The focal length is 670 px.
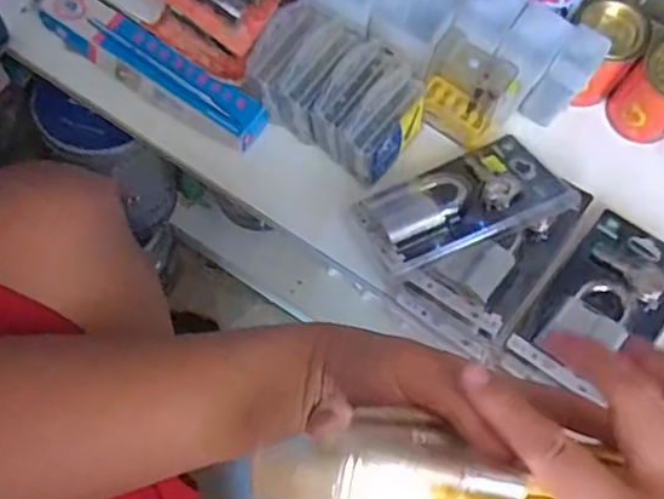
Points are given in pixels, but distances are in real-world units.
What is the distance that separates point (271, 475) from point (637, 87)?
40.8 centimetres

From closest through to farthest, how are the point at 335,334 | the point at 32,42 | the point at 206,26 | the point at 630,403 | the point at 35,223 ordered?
the point at 630,403
the point at 335,334
the point at 35,223
the point at 206,26
the point at 32,42

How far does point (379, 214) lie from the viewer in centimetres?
48.6

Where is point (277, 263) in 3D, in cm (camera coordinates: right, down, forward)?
(-6.6, 1.8, 81.4)

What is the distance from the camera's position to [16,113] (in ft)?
2.066

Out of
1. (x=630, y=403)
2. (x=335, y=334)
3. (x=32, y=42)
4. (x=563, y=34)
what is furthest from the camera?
(x=32, y=42)

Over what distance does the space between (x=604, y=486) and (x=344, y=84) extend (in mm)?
330

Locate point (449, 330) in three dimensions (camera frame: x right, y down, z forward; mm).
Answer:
(86, 60, 495)

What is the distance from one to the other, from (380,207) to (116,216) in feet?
0.603

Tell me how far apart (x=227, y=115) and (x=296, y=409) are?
0.900 feet

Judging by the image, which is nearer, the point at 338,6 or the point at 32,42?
the point at 338,6

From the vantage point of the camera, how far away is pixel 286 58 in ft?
1.665

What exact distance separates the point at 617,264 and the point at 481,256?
10.4 cm

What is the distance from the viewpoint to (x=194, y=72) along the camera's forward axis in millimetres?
535

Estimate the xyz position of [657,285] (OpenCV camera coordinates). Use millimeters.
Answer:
(232, 27, 491)

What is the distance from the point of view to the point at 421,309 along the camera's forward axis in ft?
1.646

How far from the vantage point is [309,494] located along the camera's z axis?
0.309 meters

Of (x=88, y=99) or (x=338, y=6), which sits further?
(x=88, y=99)

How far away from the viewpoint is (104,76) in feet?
1.814

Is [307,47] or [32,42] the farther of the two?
[32,42]

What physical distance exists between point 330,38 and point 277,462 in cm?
32.7

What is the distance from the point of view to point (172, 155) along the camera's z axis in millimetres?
561

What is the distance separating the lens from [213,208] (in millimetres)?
813
